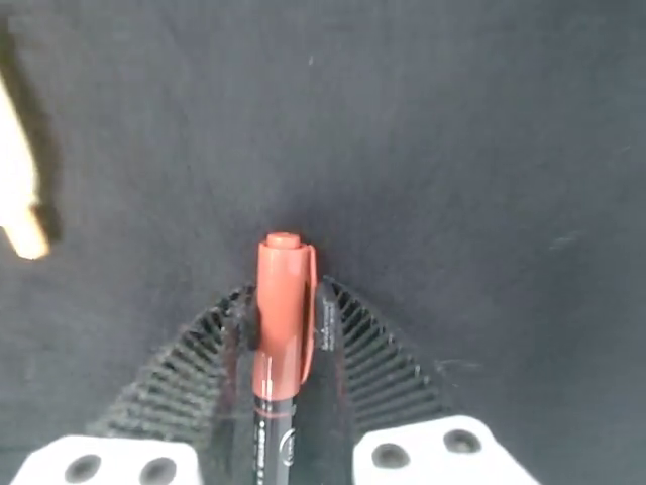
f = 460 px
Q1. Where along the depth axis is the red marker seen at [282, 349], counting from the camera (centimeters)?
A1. Its depth is about 11.9 centimeters.

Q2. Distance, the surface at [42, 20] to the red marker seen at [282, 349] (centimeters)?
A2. Just about 9.7 centimeters.

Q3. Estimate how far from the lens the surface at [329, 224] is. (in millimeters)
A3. It's roughly 127 millimeters from the lens.

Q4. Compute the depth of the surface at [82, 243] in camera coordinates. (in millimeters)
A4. About 121 millimeters.

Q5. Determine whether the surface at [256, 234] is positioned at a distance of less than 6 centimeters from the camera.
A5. No

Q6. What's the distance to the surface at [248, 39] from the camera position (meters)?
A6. About 0.112 meters.

